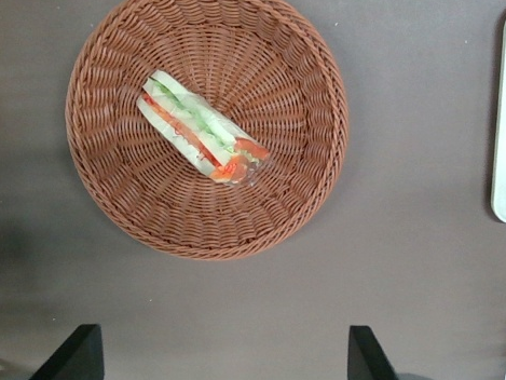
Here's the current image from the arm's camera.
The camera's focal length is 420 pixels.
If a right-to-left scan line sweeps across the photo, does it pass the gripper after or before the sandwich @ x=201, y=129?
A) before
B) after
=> A
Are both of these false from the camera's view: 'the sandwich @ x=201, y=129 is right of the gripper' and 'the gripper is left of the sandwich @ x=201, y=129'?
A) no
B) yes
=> B
